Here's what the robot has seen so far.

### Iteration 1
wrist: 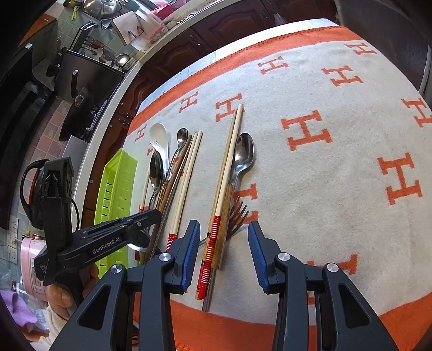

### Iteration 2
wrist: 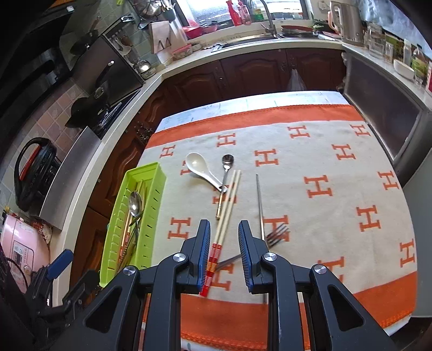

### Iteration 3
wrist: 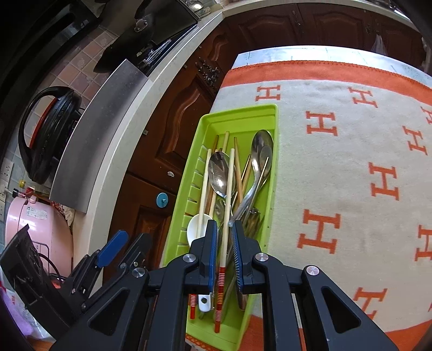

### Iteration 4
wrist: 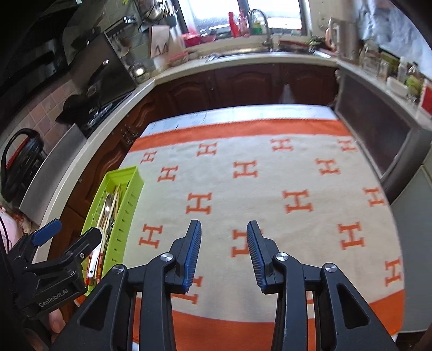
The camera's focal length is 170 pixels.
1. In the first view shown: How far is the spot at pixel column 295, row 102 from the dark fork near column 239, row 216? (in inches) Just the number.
6.0
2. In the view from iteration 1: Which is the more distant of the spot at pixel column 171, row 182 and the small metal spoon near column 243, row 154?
spot at pixel column 171, row 182
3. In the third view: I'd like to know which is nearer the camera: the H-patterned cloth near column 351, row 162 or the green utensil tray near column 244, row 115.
H-patterned cloth
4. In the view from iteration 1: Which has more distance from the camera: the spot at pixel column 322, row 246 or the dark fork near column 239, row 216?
dark fork near column 239, row 216
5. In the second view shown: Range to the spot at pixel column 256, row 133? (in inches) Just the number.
15.0
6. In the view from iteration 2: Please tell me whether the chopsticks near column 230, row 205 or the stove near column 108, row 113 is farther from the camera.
stove
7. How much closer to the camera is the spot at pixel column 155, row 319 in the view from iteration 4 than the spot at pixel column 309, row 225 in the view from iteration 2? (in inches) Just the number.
7.6
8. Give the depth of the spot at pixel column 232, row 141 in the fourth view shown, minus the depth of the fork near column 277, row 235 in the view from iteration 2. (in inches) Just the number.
5.8
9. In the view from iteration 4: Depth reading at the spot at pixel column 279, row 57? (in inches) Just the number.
25.5
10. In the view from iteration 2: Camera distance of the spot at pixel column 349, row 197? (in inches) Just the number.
9.1
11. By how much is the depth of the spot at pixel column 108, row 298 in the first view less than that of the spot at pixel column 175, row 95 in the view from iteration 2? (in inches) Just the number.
33.7
